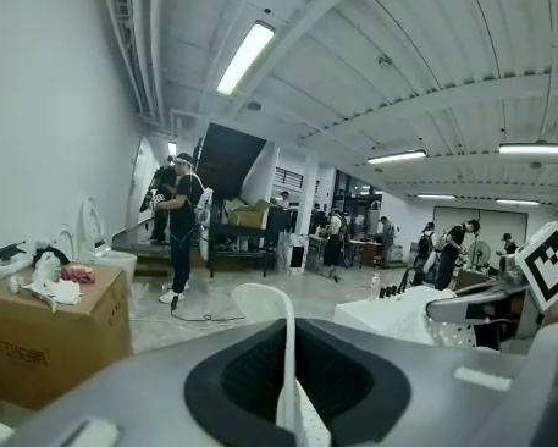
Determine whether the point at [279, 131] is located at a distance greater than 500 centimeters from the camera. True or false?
False
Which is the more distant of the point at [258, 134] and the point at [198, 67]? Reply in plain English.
I'd go with the point at [258, 134].
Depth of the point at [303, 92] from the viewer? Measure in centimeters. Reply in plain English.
Its depth is about 233 centimeters.
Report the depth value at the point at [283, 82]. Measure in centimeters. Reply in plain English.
Around 219 centimeters.
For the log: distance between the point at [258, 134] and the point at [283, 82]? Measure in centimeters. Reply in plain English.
145 centimeters
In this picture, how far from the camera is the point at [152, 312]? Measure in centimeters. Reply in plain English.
Estimated at 153 centimeters.
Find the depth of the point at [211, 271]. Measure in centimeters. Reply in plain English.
Roughly 285 centimeters from the viewpoint.
